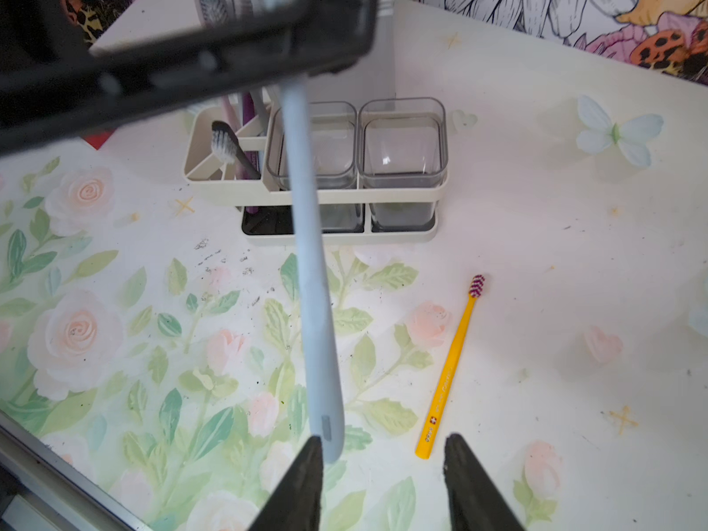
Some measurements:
Input: Along the approach direction, how far must the gripper still advance to reach the long white plastic toothbrush holder at (353, 195)?
A) 10.2 centimetres
B) 19.9 centimetres
Output: B) 19.9 centimetres
Input: up or down, gripper frame, gripper line to the long white plastic toothbrush holder at (353, 195), how far
A) 3.1 centimetres down
B) 3.1 centimetres up
Output: B) 3.1 centimetres up
Input: Is the long white plastic toothbrush holder at (353, 195) on the left or right of the gripper as seen in the photo?
A) right
B) left
Output: B) left
